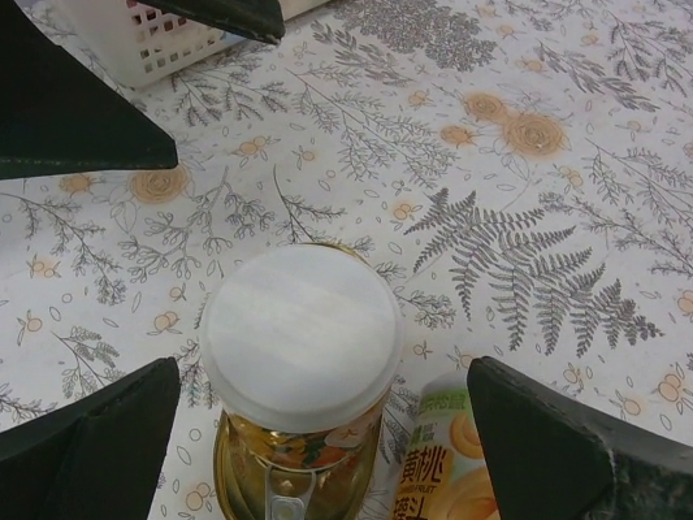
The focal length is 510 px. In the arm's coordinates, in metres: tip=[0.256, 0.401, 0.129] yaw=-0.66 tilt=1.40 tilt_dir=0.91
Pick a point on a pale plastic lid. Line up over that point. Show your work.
Pale plastic lid: at (300, 339)
Where the gripper would land: (324, 375)
Offset right in the picture ≈ -0.008 m
Offset up in the picture ≈ 0.012 m
Picture right, in the arm's axes = (cos(yaw), sin(yaw)) = (cos(-0.66), sin(-0.66)) = (0.790, -0.613)
Picture up, in the arm's axes = (-sin(yaw), cos(yaw)) = (0.613, 0.790)
Move = offset right · picture right + offset up · picture up = -0.008 · (0.790, -0.613) + 0.012 · (0.613, 0.790) = (0.001, 0.014) m
Goal = tip + move = (0.256, 0.401) + (0.001, 0.014) = (0.257, 0.415) m
Length of the move = √(0.001² + 0.014²) = 0.014 m
Lined up to begin with (within 0.02 m)? 0.014 < 0.02, so yes
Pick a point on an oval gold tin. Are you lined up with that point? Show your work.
Oval gold tin: at (341, 489)
Where the gripper would land: (324, 375)
Offset right in the picture ≈ 0.006 m
Offset up in the picture ≈ -0.019 m
Picture right, in the arm's axes = (cos(yaw), sin(yaw)) = (cos(-0.66), sin(-0.66)) = (0.790, -0.613)
Picture up, in the arm's axes = (-sin(yaw), cos(yaw)) = (0.613, 0.790)
Move = offset right · picture right + offset up · picture up = 0.006 · (0.790, -0.613) + (-0.019) · (0.613, 0.790) = (-0.007, -0.019) m
Goal = tip + move = (0.256, 0.401) + (-0.007, -0.019) = (0.249, 0.382) m
Length of the move = √((-0.007)² + (-0.019)²) = 0.02025 m
Lined up (within 0.02 m)? 0.02025 ≥ 0.02, so no
